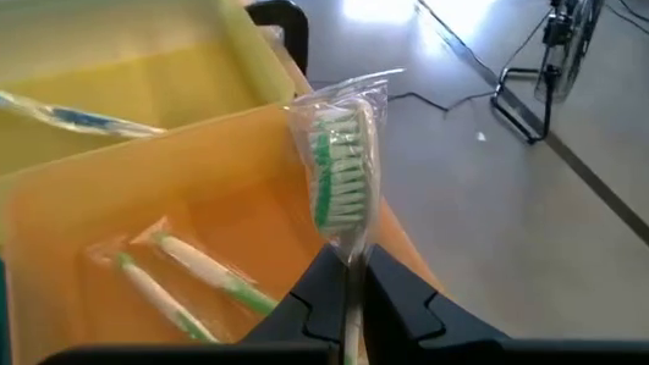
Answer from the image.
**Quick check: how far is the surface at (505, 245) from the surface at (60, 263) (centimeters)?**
132.4

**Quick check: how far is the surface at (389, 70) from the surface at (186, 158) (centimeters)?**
167.7

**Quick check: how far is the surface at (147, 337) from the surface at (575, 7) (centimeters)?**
167.4

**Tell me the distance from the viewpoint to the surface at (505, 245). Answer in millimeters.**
1311

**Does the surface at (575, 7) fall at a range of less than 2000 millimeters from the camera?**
yes

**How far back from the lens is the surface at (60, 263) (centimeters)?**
24.0

